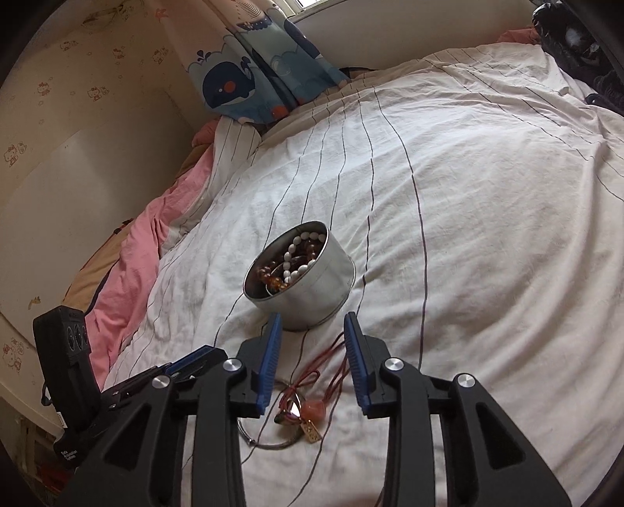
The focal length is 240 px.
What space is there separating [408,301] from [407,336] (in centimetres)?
2.7

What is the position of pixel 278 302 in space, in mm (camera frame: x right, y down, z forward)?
(-27, 32, 186)

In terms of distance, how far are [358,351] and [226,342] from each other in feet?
0.630

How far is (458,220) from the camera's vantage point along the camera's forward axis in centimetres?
17.2

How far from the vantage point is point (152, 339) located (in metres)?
0.336

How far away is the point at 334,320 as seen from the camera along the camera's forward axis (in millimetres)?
192

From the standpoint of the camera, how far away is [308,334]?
0.198 metres

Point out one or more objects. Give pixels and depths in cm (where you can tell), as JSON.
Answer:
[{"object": "tin", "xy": [316, 296], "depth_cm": 18.8}, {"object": "whale-print curtain", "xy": [250, 82], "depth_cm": 73.6}, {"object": "red cord", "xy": [312, 378]}]

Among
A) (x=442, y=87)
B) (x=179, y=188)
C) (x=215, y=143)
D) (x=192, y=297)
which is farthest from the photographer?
(x=215, y=143)

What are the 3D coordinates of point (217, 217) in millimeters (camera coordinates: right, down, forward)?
(-228, -108, 537)

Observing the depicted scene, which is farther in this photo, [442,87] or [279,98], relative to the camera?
[279,98]

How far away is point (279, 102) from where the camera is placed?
0.771 meters

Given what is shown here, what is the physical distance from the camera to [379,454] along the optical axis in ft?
0.341

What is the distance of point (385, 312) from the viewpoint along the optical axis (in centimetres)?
16.7

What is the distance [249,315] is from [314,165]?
13.24 inches

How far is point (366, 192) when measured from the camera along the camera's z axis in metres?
0.283

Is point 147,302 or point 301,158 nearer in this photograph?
point 147,302

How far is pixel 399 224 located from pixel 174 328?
33.2cm
